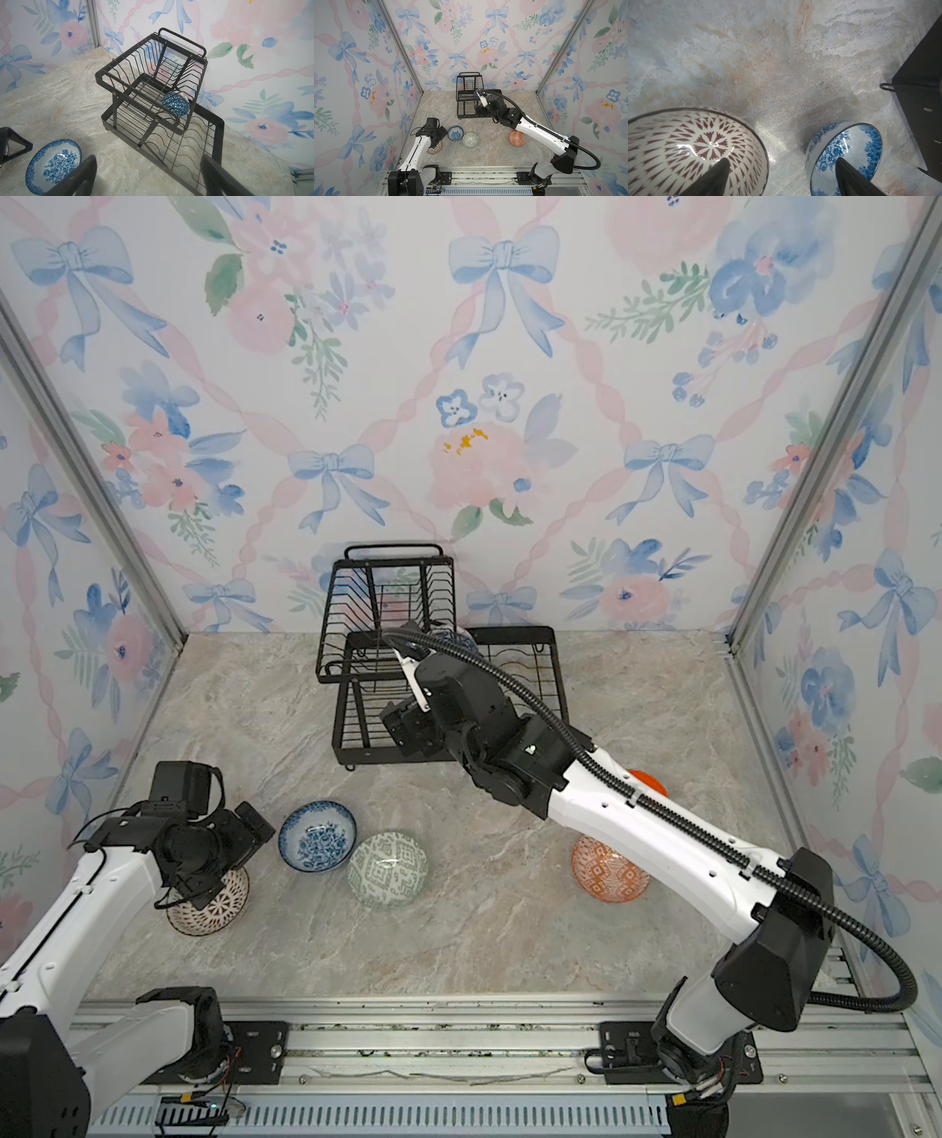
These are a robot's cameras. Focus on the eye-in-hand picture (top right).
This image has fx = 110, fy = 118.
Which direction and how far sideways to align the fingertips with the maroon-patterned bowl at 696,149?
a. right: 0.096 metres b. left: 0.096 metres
b
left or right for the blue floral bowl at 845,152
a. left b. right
b
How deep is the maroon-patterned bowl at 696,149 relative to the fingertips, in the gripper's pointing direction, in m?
0.027 metres
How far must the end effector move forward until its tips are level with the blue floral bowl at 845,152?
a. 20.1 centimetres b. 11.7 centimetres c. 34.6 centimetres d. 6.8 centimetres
d
